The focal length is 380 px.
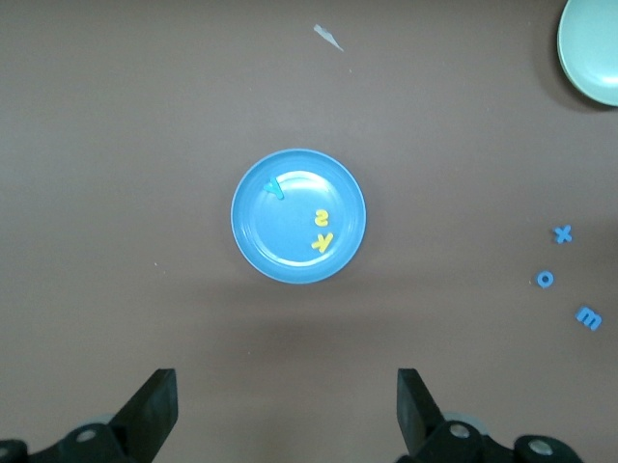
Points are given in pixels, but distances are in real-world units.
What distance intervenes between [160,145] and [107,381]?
38.6 cm

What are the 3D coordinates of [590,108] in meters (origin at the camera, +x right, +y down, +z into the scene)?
(0.417, -0.191, 0.555)

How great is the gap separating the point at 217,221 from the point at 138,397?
1.511 feet

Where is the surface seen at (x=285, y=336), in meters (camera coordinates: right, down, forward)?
(-0.042, 0.158, 0.589)

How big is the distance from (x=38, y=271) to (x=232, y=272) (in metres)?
0.304

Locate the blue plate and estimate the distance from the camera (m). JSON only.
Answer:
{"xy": [280, 241], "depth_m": 0.568}

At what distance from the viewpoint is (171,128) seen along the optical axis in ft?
1.825

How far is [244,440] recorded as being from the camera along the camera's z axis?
0.607 m

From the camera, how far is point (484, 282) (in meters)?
0.581

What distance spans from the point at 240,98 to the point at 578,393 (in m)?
0.707

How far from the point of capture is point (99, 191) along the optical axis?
56.6 cm

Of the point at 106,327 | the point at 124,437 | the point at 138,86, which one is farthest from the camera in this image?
the point at 106,327

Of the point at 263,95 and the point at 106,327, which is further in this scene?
the point at 106,327

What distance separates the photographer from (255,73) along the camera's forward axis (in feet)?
1.799

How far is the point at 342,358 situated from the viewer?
0.593 metres

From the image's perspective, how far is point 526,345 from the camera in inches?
23.31

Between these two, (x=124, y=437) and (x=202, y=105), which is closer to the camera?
(x=124, y=437)

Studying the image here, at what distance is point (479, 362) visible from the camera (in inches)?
23.40
